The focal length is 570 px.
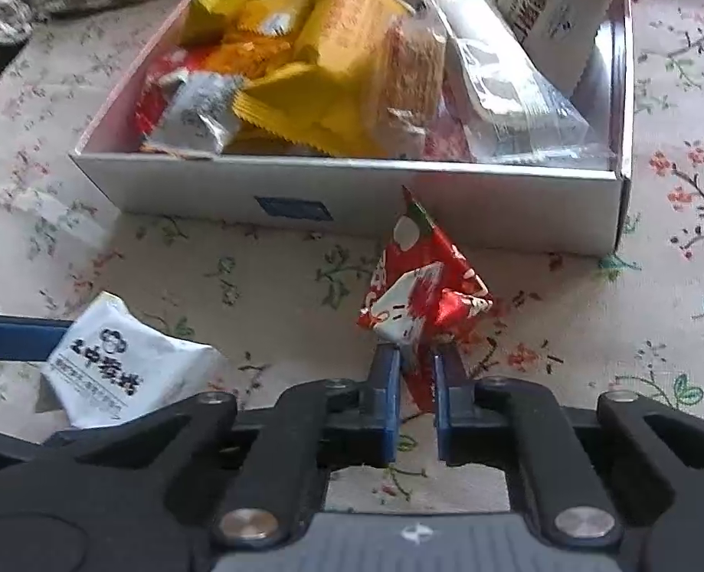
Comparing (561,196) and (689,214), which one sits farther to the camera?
(689,214)

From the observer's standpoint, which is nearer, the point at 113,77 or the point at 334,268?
the point at 334,268

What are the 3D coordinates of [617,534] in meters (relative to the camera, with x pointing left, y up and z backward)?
(-0.029, -0.029, -0.055)

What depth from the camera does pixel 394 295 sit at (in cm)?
14.4

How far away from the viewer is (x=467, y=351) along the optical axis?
197 mm

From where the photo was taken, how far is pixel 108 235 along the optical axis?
11.37 inches

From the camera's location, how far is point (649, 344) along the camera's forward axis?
177 millimetres

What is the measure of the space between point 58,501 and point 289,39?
23.4 centimetres

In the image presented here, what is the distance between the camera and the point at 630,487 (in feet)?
0.230

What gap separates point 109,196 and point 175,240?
0.163 feet

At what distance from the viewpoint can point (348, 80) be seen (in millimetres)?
219

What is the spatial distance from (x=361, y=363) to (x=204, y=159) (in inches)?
3.96

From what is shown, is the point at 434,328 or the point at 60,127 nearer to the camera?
the point at 434,328

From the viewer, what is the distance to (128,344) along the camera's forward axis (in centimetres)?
20.1

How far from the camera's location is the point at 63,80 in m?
0.391

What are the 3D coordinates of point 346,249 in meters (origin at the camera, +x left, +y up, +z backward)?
(0.002, 0.015, -0.233)

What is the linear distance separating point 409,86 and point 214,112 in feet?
0.277

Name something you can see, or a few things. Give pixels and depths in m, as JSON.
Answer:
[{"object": "open white cardboard box", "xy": [343, 194], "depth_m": 0.208}]
